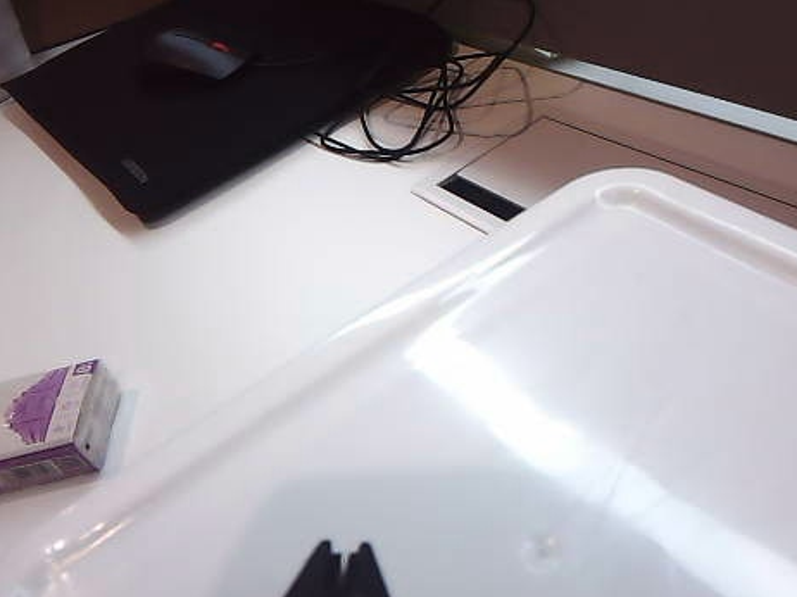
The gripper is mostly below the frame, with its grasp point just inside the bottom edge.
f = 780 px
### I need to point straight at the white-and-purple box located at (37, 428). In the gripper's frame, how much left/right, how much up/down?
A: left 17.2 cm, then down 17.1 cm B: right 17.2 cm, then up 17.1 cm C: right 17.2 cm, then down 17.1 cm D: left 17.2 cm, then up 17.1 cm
A: left 17.2 cm, then down 17.1 cm

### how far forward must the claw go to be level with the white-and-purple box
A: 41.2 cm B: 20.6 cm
B: 20.6 cm

